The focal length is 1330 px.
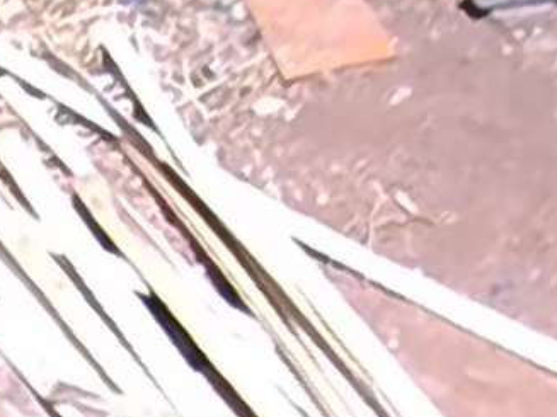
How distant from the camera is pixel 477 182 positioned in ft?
4.181

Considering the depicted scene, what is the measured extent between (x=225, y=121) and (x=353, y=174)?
0.159 m

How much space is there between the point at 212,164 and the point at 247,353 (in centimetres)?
22.6

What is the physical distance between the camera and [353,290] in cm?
111.4

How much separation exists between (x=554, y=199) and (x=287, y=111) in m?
0.278

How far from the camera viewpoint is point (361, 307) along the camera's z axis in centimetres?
110.5

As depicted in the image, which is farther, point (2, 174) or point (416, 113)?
point (416, 113)

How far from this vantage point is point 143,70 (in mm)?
1277

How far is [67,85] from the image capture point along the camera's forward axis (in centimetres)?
126.3

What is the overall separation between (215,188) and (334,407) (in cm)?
24.8

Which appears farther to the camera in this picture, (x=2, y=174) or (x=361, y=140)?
(x=361, y=140)

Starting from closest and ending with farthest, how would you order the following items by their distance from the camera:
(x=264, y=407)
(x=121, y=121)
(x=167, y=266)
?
(x=264, y=407), (x=167, y=266), (x=121, y=121)

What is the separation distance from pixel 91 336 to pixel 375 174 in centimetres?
33.9

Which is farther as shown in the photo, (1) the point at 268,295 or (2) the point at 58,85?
(2) the point at 58,85

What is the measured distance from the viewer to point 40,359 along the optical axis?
1.001 m

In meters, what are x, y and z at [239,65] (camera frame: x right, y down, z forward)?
(-0.041, -0.148, 1.377)

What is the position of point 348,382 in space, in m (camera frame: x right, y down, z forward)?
(0.054, 0.134, 1.033)

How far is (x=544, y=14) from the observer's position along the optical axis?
141.2 cm

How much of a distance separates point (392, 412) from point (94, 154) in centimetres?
39.9

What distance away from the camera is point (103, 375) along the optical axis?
0.996 m

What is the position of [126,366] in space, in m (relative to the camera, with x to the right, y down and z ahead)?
(-0.114, 0.120, 1.002)

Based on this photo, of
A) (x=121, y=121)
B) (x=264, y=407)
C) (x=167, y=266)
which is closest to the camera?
(x=264, y=407)

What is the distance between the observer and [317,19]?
1436 millimetres
